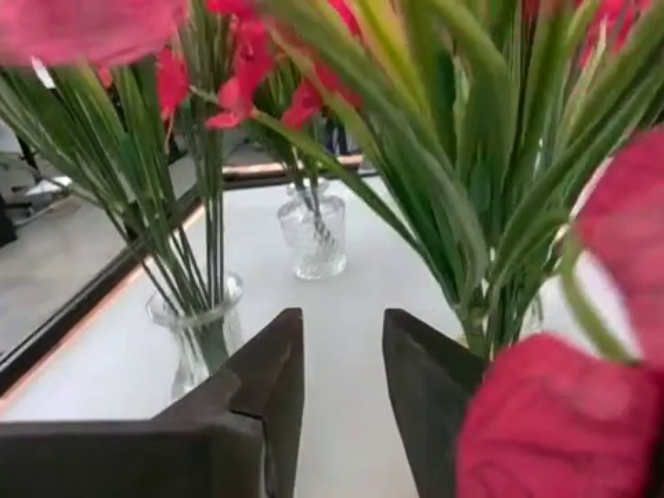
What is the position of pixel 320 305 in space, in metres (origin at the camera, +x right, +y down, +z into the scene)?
(-0.012, 0.056, 0.448)

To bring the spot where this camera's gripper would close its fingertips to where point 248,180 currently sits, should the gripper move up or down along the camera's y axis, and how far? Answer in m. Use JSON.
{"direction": "up", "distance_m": 0.152}

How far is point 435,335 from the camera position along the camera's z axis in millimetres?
92

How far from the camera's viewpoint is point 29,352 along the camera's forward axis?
0.423 metres

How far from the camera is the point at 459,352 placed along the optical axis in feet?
0.272

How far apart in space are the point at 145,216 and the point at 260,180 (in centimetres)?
67.8

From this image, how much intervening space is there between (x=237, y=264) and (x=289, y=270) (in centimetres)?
7.3

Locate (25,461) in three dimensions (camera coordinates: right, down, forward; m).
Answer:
(-0.025, 0.017, 0.034)

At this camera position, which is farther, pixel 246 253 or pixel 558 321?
pixel 246 253

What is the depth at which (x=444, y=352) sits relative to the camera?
0.082 metres

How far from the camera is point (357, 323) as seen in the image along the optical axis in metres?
0.413

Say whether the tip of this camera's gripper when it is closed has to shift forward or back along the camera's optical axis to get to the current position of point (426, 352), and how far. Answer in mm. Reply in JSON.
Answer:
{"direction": "back", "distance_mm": 29}

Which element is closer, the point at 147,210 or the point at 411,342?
the point at 411,342

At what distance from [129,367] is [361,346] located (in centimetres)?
21.0

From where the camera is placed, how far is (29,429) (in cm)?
3.4

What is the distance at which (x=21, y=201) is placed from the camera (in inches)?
139.82

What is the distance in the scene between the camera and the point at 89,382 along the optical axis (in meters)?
0.378

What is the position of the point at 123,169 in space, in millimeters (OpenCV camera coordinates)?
(-82, -31, 171)

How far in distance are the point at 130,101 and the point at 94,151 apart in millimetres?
26

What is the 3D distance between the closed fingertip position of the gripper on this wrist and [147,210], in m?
0.113

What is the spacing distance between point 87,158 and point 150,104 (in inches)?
1.34

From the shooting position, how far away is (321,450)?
293mm

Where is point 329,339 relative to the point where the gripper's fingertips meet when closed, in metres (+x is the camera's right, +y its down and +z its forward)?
(-0.005, 0.060, 0.286)

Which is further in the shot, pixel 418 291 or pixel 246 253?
pixel 246 253

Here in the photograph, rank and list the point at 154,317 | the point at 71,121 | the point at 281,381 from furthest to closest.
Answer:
the point at 154,317 > the point at 71,121 > the point at 281,381

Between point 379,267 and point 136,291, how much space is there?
11.30 inches

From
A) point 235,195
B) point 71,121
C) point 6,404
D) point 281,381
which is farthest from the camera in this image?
point 235,195
